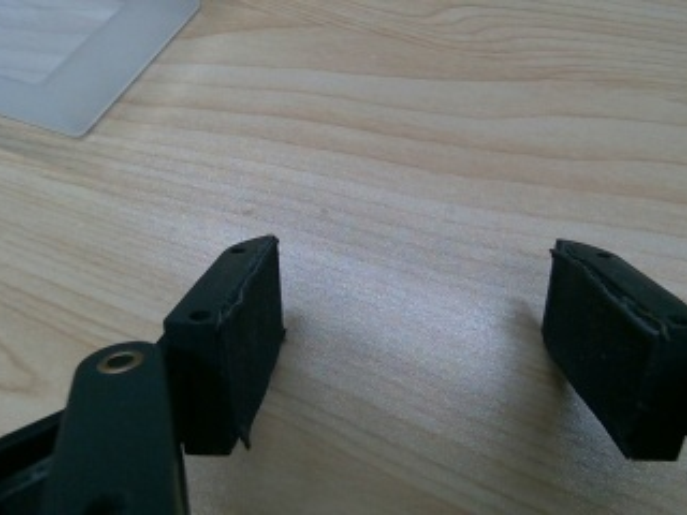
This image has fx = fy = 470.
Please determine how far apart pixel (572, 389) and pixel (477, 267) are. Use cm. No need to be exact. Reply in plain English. About 3 centimeters apart.
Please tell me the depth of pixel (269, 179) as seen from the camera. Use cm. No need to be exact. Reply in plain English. It's about 13 centimeters away.
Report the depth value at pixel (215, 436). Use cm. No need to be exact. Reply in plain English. Maybe 7 centimeters.
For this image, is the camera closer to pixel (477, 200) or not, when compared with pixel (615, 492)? No.
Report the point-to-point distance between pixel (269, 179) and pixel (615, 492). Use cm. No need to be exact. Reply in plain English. approx 11 centimeters
